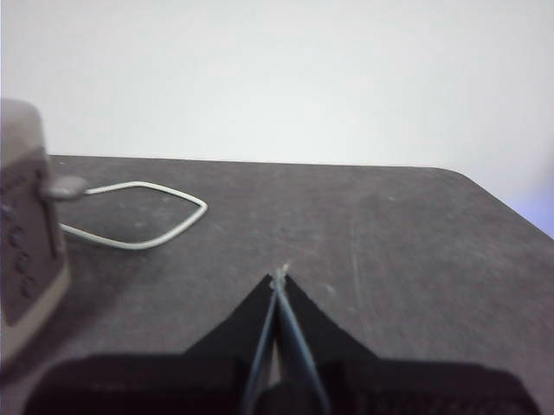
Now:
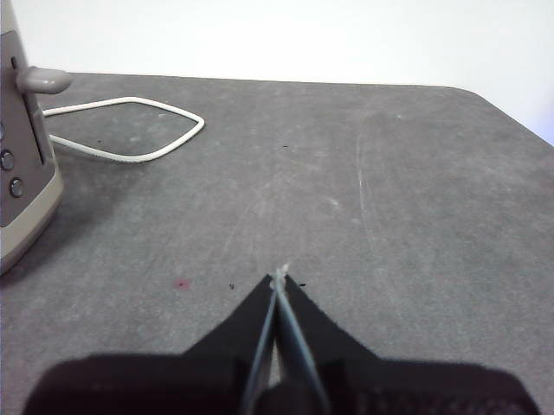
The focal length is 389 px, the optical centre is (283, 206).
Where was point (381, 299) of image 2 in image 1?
hidden
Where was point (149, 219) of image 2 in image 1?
[150, 309]
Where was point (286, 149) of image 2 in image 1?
[284, 232]
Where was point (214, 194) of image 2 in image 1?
[214, 282]
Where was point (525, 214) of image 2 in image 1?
[515, 301]
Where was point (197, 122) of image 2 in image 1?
[200, 206]
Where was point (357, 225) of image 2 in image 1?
[353, 314]
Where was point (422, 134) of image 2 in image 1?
[413, 216]
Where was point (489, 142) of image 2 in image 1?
[477, 224]
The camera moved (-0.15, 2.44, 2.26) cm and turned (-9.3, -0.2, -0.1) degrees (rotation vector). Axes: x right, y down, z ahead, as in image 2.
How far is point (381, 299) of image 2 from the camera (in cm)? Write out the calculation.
Same point in image 1: hidden, so can't triangulate
Estimated depth ≈ 28.6 cm
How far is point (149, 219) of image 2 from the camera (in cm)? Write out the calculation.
Same point in image 1: (150, 309)
Lens distortion: small
With the camera's turn undone = (150, 309) rotated by (9.3, 0.2, 0.1) degrees = (155, 243)
Shift in y = 243 - 219 = 24 px
Pixels from centre = 243 - 206 = 37 px
Depth = (focal length * move down - pixels from centre * move ahead) / shift = (389 * 2.44 - 37 * 2.26) / 24 = (949.16 - 83.62) / 24 = 865.54 / 24 = 36.1 cm
